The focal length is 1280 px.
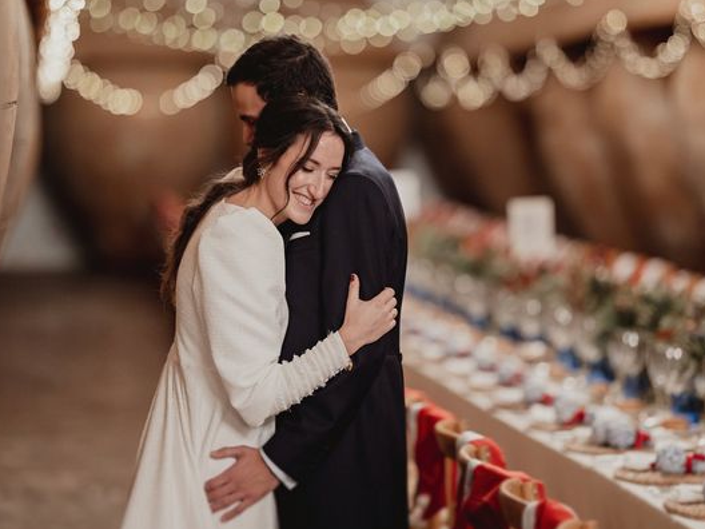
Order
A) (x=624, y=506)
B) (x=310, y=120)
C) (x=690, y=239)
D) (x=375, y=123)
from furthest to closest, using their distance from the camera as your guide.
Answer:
(x=375, y=123) > (x=690, y=239) > (x=624, y=506) > (x=310, y=120)

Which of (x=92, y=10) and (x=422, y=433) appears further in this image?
(x=92, y=10)

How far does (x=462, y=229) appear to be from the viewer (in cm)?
1023

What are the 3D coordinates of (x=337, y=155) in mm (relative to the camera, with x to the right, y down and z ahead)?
(-33, -231, 2721)

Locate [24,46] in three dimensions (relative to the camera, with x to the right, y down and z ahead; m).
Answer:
(-1.08, -0.72, 4.24)

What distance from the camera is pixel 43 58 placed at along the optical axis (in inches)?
344

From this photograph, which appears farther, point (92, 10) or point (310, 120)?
point (92, 10)

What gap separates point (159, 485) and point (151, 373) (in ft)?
21.7

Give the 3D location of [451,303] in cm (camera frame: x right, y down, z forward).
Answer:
(56, 22, 725)

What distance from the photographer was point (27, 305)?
13040mm

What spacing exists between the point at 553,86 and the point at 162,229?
3.66 meters

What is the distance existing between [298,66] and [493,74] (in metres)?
9.41

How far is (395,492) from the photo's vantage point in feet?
9.57

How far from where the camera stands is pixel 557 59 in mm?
10604

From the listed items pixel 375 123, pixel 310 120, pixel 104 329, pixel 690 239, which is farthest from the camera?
pixel 375 123

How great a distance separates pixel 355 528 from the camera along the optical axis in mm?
2877

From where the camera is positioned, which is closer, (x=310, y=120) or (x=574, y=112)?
(x=310, y=120)

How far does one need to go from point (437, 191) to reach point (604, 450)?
11.7 metres

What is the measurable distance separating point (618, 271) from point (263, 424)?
17.8 feet

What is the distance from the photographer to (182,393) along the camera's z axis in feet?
9.30

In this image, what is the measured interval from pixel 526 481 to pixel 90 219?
42.3 ft

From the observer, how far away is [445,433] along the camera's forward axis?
11.8 ft

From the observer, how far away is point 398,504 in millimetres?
2930
